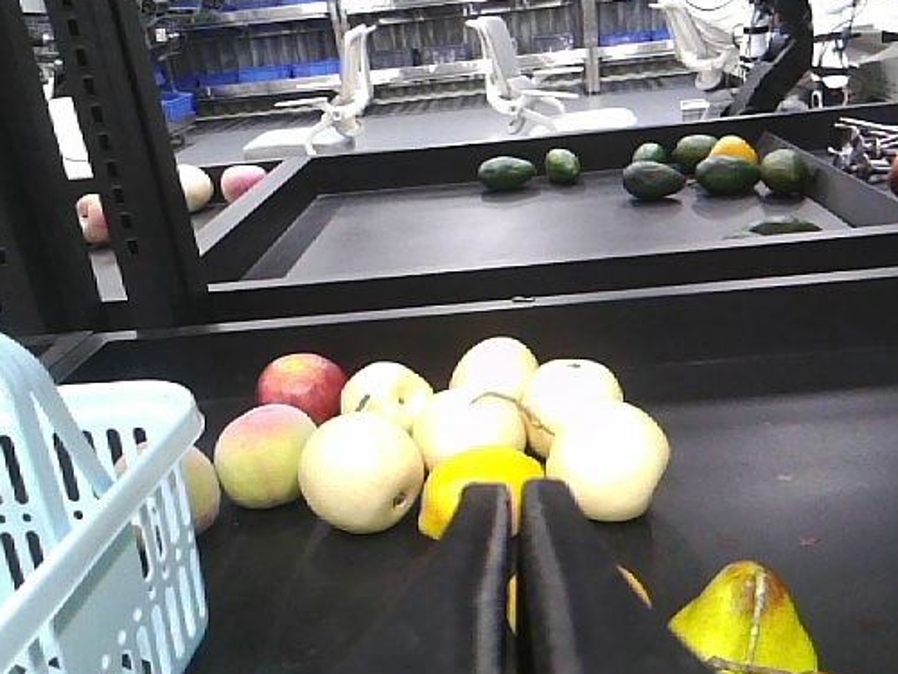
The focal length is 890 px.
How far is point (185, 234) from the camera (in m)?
0.901
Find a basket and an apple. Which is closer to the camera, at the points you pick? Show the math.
Basket: pixel (70, 590), depth ~ 36.7 cm
Apple: pixel (361, 464), depth ~ 59.9 cm
Compare the depths: 36.7 < 59.9
Closer to the camera: basket
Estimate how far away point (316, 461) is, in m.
0.605
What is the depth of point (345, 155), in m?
1.601
